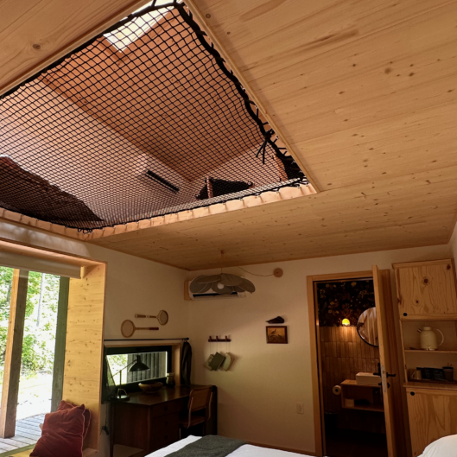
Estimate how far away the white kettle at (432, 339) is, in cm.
355.1
